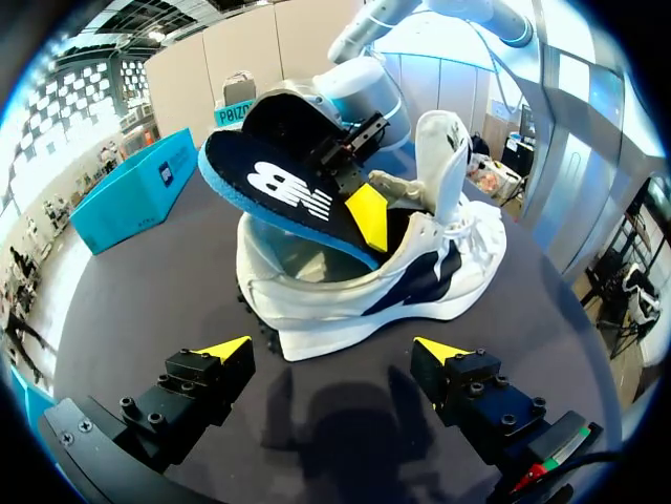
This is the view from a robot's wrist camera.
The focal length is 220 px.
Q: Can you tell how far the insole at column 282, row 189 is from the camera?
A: 9.6 cm
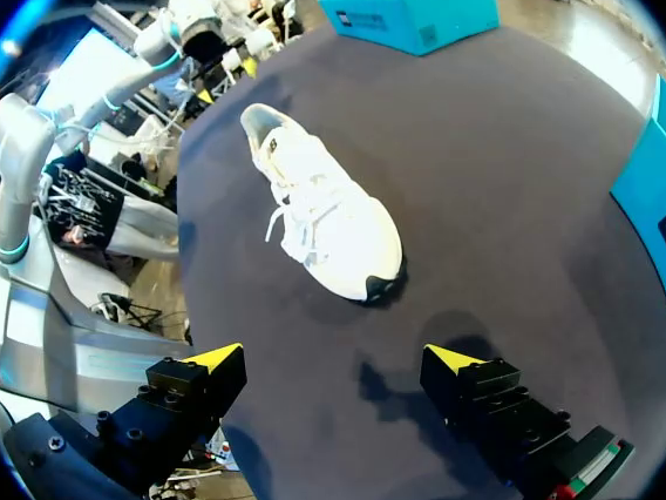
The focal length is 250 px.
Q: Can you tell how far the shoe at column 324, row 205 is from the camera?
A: 22.5 cm
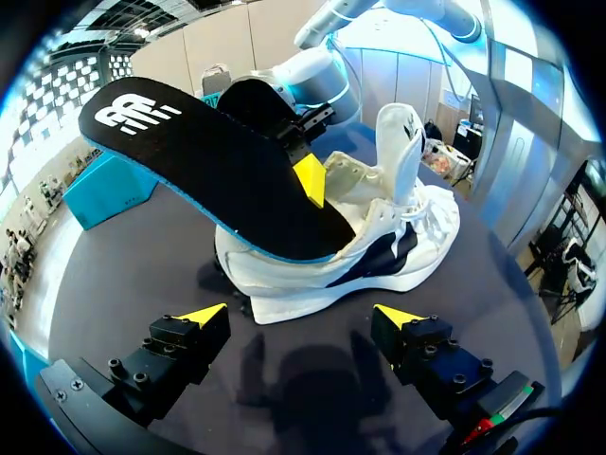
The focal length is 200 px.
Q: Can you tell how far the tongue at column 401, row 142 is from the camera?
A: 13.6 cm
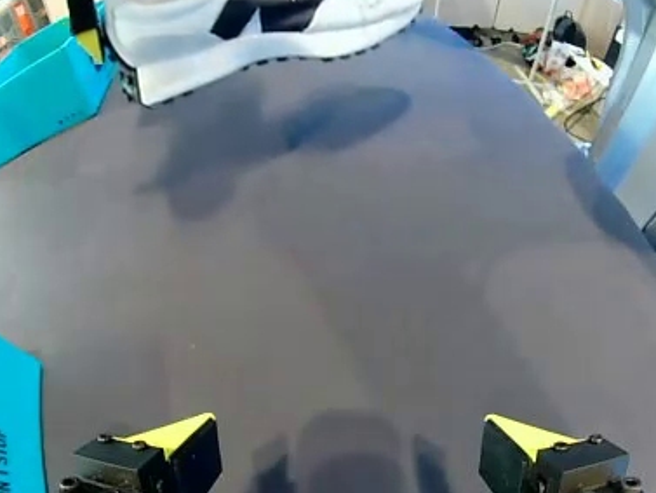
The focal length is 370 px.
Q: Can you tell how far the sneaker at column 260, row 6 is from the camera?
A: 23.5 cm
